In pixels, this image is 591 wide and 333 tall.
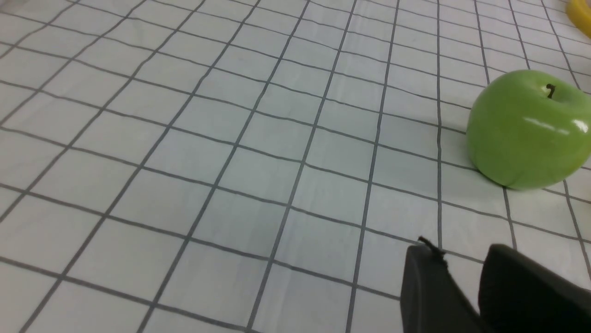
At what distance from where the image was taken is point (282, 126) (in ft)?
0.99

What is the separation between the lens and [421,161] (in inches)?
11.87

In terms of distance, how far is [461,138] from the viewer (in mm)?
327

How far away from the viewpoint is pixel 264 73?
34.2cm

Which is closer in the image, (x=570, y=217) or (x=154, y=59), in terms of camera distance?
(x=570, y=217)

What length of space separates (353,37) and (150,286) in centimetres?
30.4

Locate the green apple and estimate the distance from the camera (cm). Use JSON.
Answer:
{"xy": [527, 132], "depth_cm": 26.4}

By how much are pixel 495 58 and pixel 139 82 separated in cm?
34.5

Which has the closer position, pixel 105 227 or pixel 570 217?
pixel 105 227

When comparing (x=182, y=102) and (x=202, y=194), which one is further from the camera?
(x=182, y=102)

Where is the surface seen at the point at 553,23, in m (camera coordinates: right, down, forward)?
(0.322, -0.186, 0.526)

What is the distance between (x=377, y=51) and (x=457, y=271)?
23.4cm

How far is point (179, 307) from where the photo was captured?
7.94 inches

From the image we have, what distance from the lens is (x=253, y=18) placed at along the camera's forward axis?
1.315 ft

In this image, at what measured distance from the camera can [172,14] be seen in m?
0.38

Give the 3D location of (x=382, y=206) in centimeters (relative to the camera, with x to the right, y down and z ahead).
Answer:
(5.4, 2.2, 26.6)

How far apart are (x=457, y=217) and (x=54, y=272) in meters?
0.23

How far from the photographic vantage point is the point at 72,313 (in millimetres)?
192
